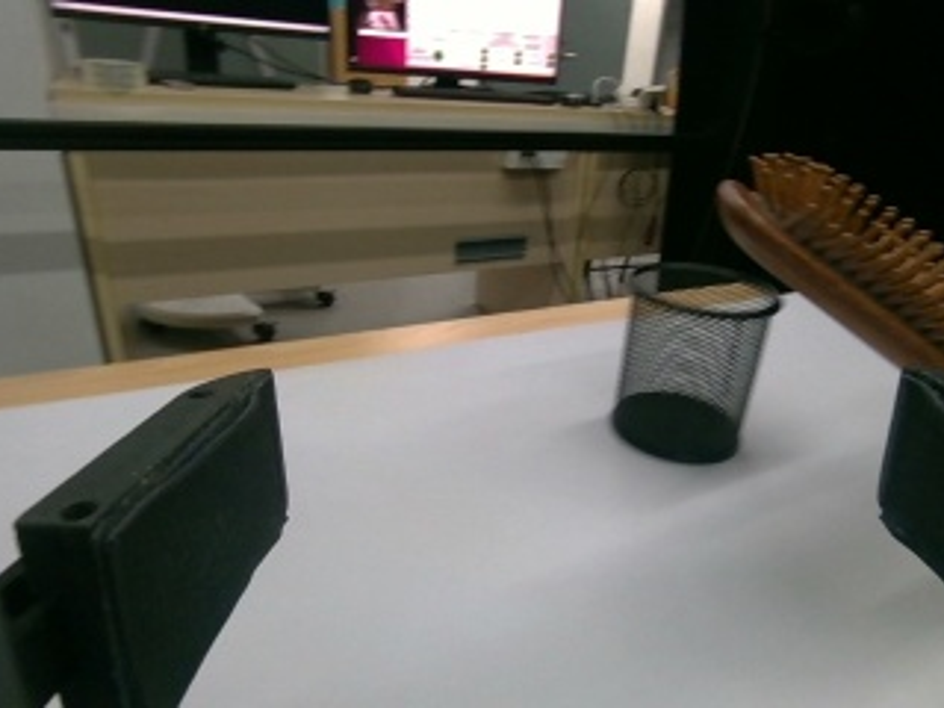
Query: After a left-right mirror of this image, would the cup sit in the left or right half?
Result: left
Query: Suppose the monitor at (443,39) slid a tiny bit left within the picture. Would its on-screen distance from the cup grow?
Result: yes
Query: By the rule that equal-sized things look smaller with distance, which of two equal-sized objects at these positions would seem largest, the monitor or the cup?
Result: the cup
Query: Leaving out the nearer of the monitor and the cup to the camera, is the monitor the one left?
Result: yes
